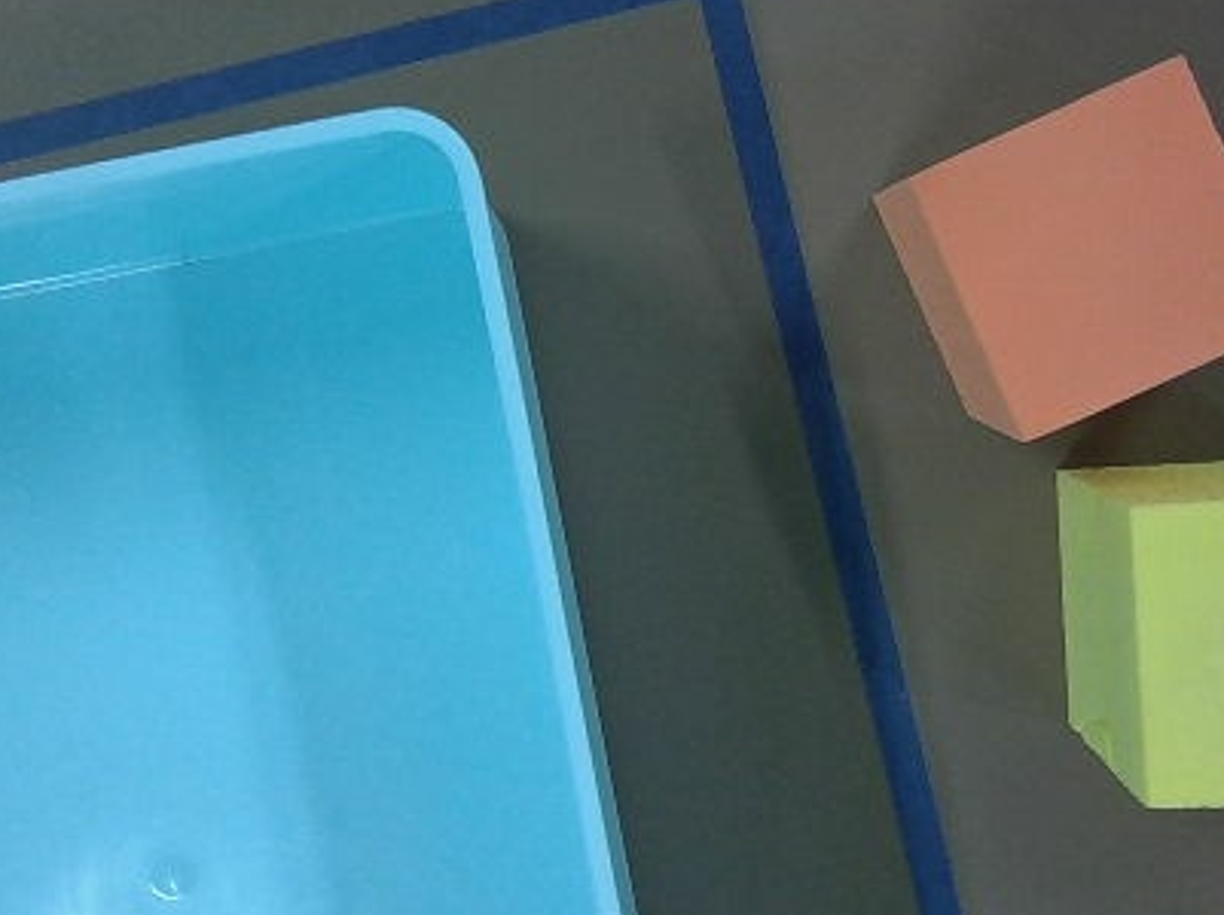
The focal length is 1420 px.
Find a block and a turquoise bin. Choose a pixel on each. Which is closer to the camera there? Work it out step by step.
Block: at (1082, 254), depth ≈ 29.8 cm
Turquoise bin: at (138, 684), depth ≈ 36.1 cm
Compare the depths: 29.8 < 36.1
Closer: block
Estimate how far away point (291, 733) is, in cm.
36.1
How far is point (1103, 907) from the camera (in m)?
0.36
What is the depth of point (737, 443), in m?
0.36
